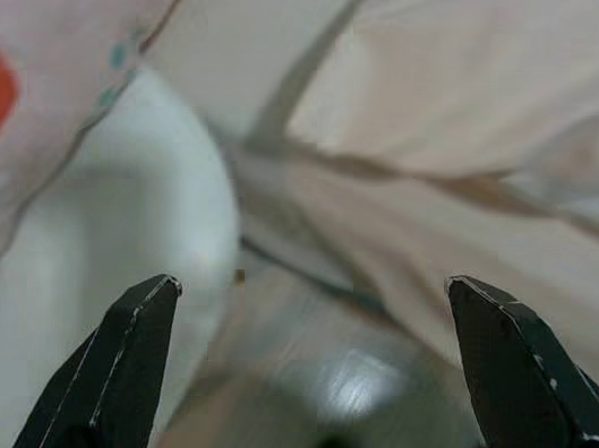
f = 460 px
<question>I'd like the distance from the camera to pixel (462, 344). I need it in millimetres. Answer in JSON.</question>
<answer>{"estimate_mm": 110}</answer>
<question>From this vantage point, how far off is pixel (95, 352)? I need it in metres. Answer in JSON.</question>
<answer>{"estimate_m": 0.077}</answer>
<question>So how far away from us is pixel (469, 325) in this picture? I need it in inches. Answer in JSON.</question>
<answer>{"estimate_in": 4.1}</answer>
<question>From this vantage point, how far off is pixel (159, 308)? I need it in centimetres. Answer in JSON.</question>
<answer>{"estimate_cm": 9.8}</answer>
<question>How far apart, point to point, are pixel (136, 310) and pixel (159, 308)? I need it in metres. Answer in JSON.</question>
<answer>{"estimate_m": 0.011}</answer>
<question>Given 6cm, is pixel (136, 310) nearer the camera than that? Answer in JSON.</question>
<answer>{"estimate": false}</answer>
